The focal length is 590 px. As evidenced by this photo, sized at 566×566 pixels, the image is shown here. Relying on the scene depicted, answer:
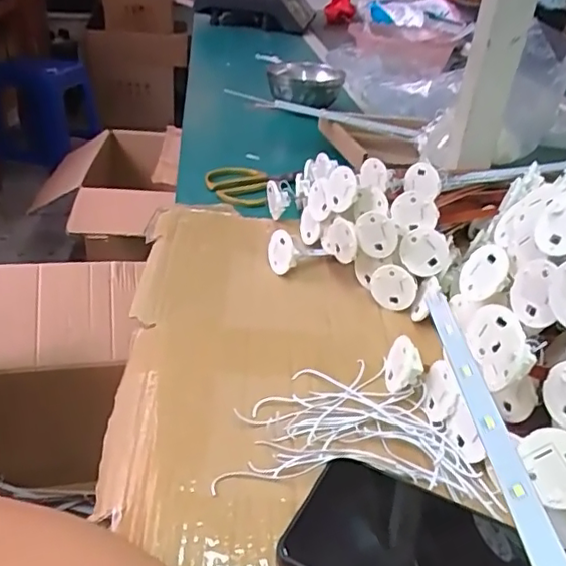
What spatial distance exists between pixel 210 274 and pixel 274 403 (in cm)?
16.8

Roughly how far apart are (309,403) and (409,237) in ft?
0.562

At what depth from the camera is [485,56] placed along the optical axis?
58.9 cm

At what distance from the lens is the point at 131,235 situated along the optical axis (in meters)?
1.696

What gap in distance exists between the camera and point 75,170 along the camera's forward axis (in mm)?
2036

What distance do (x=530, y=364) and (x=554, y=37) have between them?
0.516 meters

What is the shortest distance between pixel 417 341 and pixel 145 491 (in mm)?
245

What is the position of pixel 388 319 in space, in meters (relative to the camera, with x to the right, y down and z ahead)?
(0.088, 0.030, 0.489)

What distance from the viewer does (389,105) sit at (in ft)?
3.179

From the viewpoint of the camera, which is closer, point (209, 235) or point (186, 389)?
point (186, 389)

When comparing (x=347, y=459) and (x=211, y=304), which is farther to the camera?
(x=211, y=304)

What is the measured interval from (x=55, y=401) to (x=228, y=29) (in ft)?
3.915

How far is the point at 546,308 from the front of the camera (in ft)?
1.097

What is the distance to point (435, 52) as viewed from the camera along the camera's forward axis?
4.428 feet

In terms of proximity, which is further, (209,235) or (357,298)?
(209,235)

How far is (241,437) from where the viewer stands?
366 millimetres

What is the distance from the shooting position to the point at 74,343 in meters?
1.084

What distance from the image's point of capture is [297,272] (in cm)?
53.3

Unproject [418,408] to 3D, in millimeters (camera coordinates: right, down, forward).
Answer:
(91, 84, 393)

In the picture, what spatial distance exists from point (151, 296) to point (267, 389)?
14.4 centimetres

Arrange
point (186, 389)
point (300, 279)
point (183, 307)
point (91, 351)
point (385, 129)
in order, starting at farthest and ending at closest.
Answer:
point (91, 351) > point (385, 129) > point (300, 279) > point (183, 307) > point (186, 389)

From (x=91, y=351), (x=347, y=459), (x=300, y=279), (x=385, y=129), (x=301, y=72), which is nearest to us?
(x=347, y=459)

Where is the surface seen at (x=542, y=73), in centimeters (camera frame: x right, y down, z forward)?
(30.0, -24.2, 68.0)
